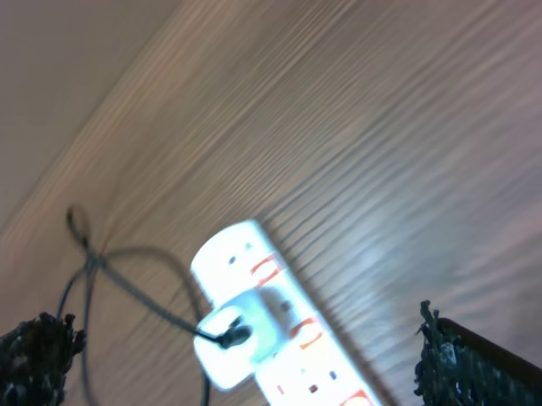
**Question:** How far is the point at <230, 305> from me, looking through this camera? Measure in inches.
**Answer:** Approximately 10.0 in

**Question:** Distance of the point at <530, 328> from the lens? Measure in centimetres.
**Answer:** Approximately 22.3 cm

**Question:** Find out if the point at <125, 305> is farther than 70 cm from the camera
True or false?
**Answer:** False

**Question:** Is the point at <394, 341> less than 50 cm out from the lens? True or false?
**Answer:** True

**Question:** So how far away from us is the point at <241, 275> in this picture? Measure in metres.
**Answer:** Approximately 0.287 m

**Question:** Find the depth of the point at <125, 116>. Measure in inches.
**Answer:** Approximately 16.3 in

